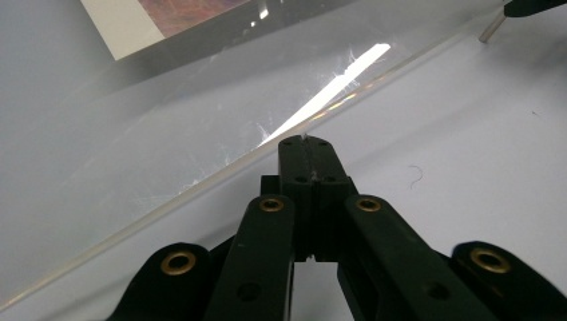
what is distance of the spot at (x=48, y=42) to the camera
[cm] 15.1
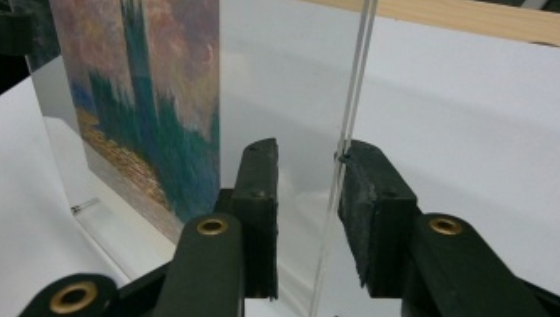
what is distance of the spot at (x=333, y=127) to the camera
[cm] 8.3
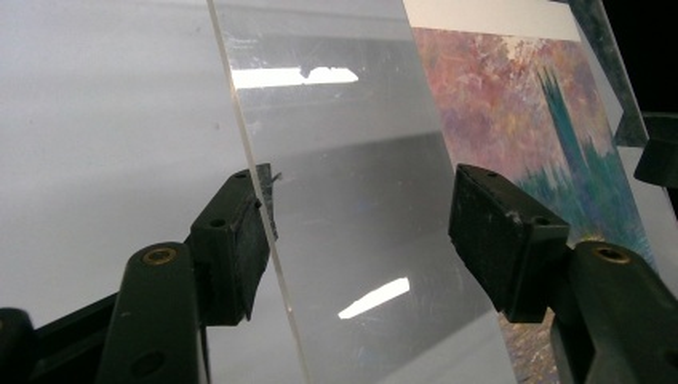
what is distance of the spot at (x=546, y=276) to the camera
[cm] 7.7
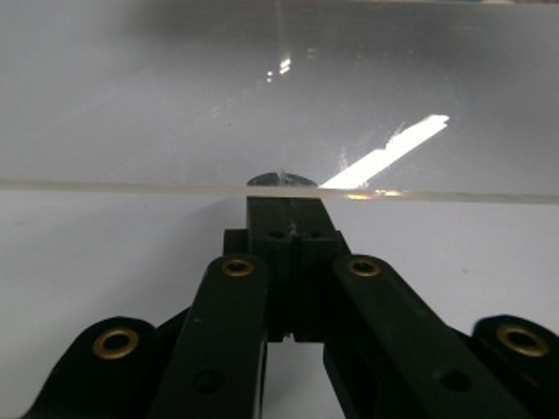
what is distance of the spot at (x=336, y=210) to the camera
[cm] 12.6
